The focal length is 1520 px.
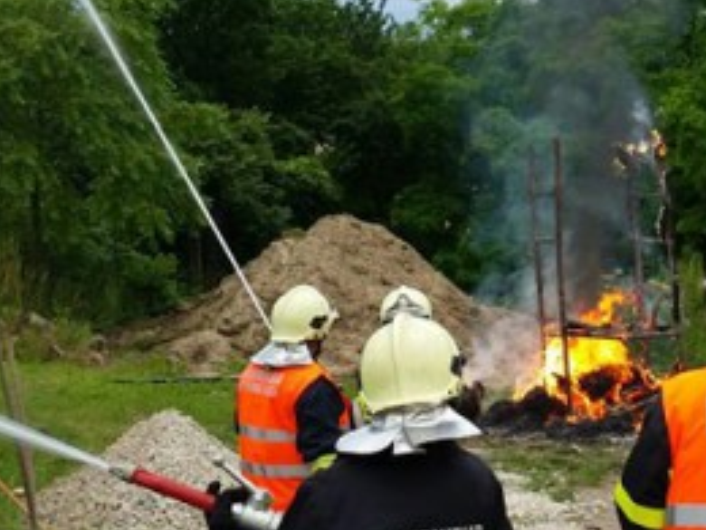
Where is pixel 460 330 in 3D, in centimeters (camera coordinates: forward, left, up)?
(2794, -195, -118)

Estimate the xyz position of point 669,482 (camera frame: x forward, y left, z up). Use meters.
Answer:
(4.71, -0.96, -0.66)

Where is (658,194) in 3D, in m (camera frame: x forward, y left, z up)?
(16.25, -3.25, 0.76)

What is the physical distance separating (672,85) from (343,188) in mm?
9931

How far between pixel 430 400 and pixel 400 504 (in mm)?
336

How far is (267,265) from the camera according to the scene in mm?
29141

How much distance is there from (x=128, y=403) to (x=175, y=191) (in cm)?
1196

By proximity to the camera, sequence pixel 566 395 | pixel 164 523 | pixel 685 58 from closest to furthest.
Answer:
pixel 164 523, pixel 566 395, pixel 685 58

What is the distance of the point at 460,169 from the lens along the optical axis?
41.2m

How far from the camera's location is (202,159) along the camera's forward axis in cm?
3547

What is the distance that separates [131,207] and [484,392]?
11.3 meters

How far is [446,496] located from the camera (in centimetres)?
439

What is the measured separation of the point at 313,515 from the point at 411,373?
1.70 feet

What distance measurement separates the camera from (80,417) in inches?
693

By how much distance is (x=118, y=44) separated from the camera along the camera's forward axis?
28984mm

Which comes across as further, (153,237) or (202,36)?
(202,36)

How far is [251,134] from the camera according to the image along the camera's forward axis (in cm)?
3816

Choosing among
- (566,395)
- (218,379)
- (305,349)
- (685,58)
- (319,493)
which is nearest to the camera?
(319,493)

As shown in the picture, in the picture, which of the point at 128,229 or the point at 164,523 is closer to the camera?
the point at 164,523

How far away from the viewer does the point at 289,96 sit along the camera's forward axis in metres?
43.4

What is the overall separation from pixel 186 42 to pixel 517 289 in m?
13.6

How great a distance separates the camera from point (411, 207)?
40909 mm

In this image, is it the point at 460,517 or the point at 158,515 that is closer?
the point at 460,517
